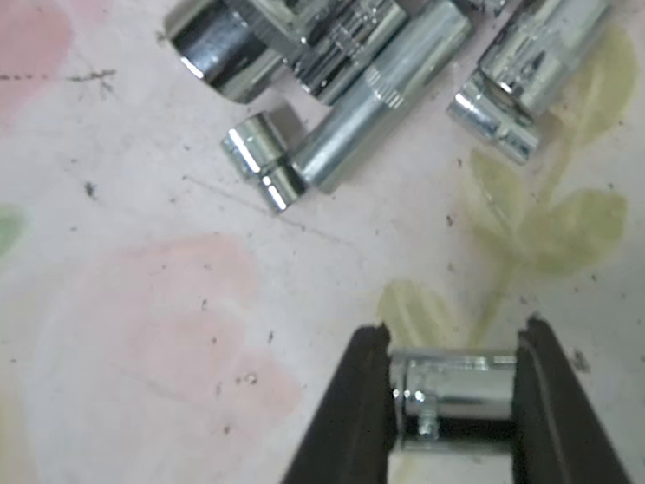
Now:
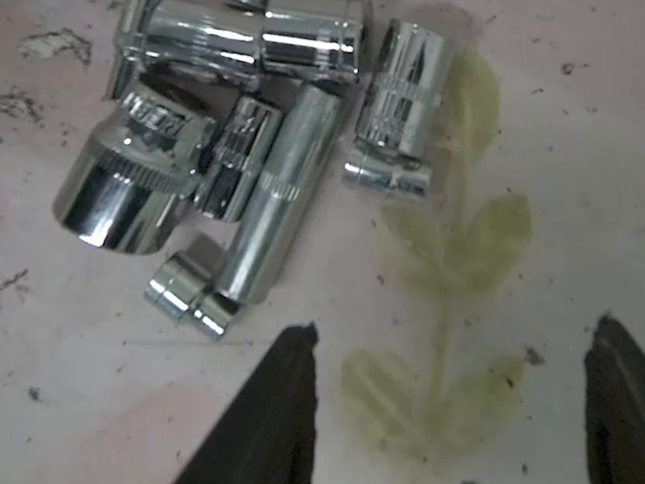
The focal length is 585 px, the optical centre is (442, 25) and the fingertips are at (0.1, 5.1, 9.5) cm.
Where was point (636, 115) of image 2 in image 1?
out of view
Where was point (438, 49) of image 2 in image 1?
[597, 12]
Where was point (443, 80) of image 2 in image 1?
[588, 46]
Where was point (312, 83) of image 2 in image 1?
out of view
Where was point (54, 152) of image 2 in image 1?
out of view
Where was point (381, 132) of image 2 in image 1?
[508, 75]
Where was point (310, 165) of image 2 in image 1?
[420, 79]
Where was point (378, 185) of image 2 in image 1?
[483, 128]
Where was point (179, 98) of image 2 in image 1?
out of view
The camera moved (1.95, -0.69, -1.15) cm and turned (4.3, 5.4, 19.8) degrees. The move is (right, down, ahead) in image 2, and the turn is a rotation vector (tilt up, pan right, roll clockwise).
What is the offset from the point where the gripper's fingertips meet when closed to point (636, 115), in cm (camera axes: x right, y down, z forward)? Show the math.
Same point in image 1: out of view, so can't triangulate
Depth by eye ≈ 14.1 cm
Right of the camera ≈ 4.7 cm
Down from the camera ≈ 2.0 cm
From the fingertips = (right, down, depth) − fingertips = (4.7, 2.0, 14.1) − (0.1, 5.1, 9.5) = (4.6, -3.1, 4.6) cm
Would the fingertips close on that exact spot? no
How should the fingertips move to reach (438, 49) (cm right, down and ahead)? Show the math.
Same point in image 1: (597, 12)
Lens distortion: small
Without the rotation = (597, 12) rotated by (-4.3, -5.4, -19.8) degrees = (534, 14)
Parallax in x = 534 − 438 = 96 px
Pixels from centre = 534 − 442 = 92 px
Depth = (focal length × move right − pixels from centre × move ahead) ÷ parallax = (585 × 1.95 − 92 × (-1.15)) ÷ 96 = (1140.75 − (-105.8)) ÷ 96 = 1246.55 ÷ 96 = 13.0 cm
Right of the camera = (x − centre x) × depth ÷ focal length = (438 − 442) × 13.0 ÷ 585 = -0.1 cm
Down from the camera = (y − centre y) × depth ÷ focal length = (49 − 25) × 13.0 ÷ 585 = 0.5 cm
From the fingertips = (right, down, depth) − fingertips = (-0.1, 0.5, 13.0) − (0.1, 5.1, 9.5) = (-0.2, -4.6, 3.5) cm
Would the fingertips close on that exact spot? no
